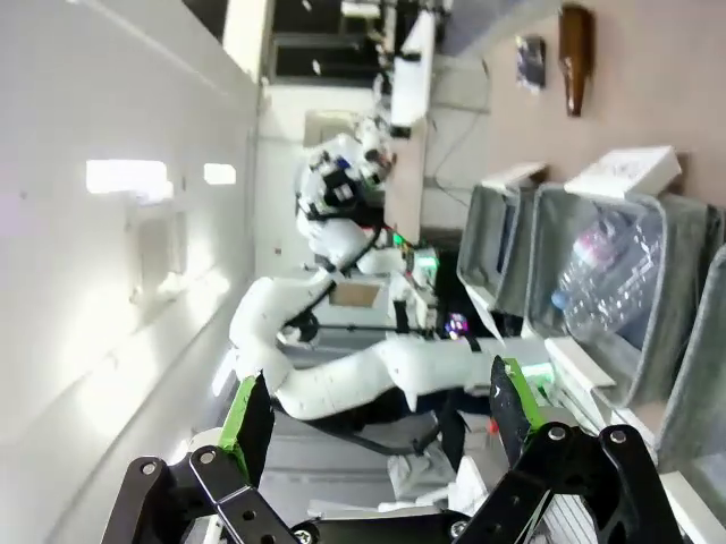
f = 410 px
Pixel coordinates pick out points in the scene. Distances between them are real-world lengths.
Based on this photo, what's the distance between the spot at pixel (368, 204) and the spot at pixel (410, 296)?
Around 121.3 centimeters.

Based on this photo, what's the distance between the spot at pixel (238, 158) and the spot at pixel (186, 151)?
Around 156.0 centimeters.

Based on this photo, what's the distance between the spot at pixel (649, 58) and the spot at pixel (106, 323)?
Around 264.0 centimeters.

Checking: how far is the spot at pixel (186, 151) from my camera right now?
It's roughly 334.1 centimeters from the lens.

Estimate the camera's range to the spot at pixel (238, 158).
The depth is 485.6 centimeters.

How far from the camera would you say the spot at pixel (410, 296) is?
It's about 207.7 centimeters away.

